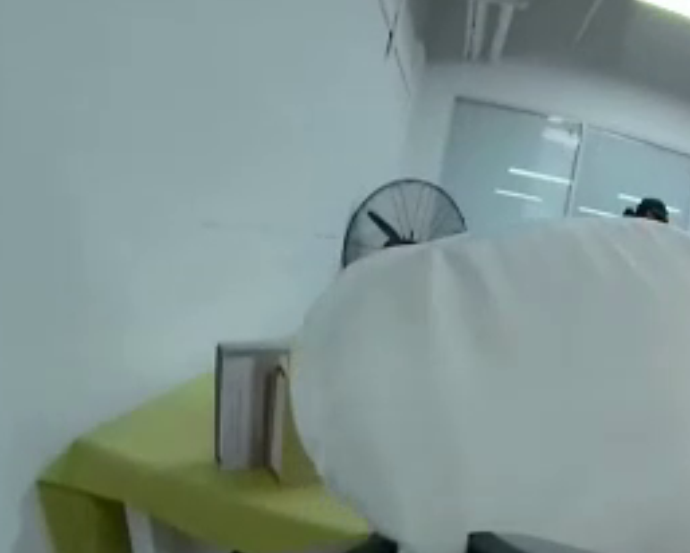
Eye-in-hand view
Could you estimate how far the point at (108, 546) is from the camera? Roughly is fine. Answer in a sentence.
The point at (108, 546) sits about 59 cm away.
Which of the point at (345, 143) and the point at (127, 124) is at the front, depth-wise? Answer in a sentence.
The point at (127, 124) is nearer the lens.
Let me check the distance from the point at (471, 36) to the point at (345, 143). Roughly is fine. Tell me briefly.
About 197 cm.
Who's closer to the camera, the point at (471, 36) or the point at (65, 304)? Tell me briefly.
The point at (65, 304).
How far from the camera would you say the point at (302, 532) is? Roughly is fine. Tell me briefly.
Depth: 44 cm.
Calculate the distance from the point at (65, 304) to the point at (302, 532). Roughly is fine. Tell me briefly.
Looks like 48 cm.
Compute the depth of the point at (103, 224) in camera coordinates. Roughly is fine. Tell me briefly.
Roughly 64 cm from the viewpoint.
